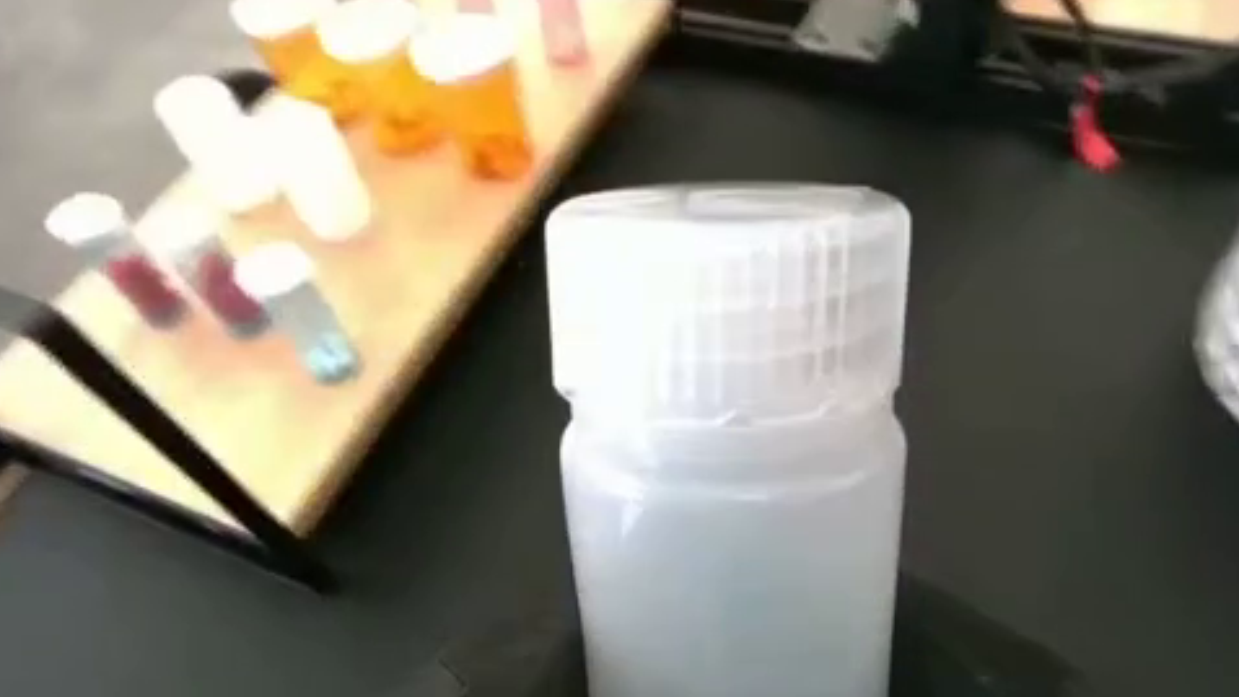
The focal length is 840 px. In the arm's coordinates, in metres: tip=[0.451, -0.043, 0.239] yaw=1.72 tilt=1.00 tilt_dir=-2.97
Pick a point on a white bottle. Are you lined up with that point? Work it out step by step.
White bottle: at (727, 501)
Spot straight below the gripper: (727, 591)
Offset right in the picture ≈ -0.001 m
Offset up in the picture ≈ -0.010 m, after correcting for the viewing angle (in raw pixels, the point is above the landing spot)
Picture right, in the arm's axes = (cos(yaw), sin(yaw)) = (cos(1.72), sin(1.72)) = (-0.149, 0.989)
Picture up, in the arm's axes = (-sin(yaw), cos(yaw)) = (-0.989, -0.149)
Move = offset right × picture right + offset up × picture up = -0.001 × (-0.149, 0.989) + (-0.010) × (-0.989, -0.149) = (0.010, 0.001) m
Target = tip + move = (0.451, -0.043) + (0.010, 0.001) = (0.461, -0.042) m
Distance to move = √(0.010² + 0.001²) = 0.010 m
Lined up (within 0.02 m)? 0.010 < 0.02, so yes
